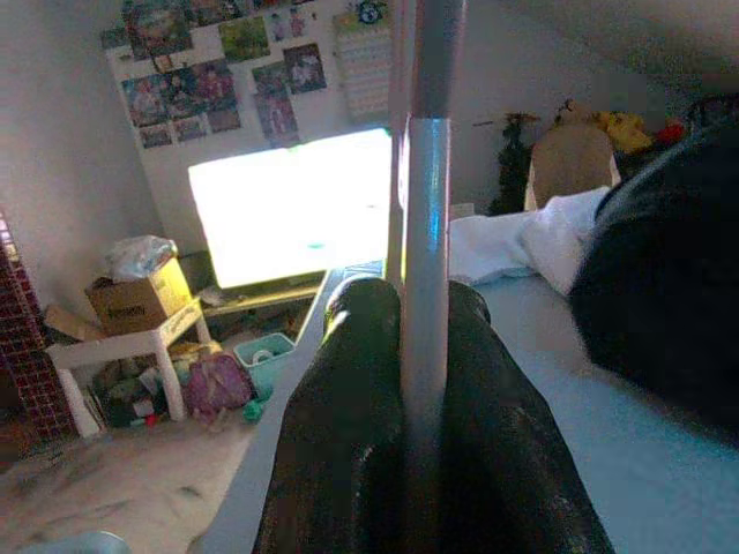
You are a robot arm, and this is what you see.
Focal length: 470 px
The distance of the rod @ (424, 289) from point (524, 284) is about 15.9 inches.
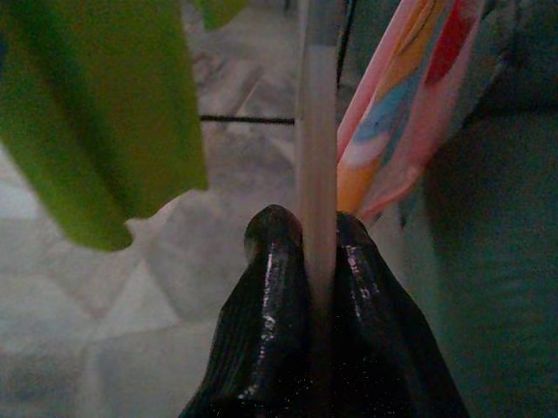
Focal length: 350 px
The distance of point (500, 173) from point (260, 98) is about 28.8 inches.
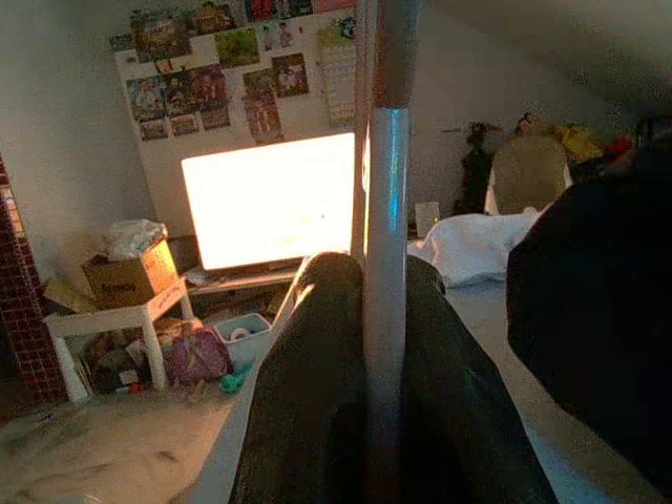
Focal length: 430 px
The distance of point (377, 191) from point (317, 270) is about 0.8 inches.
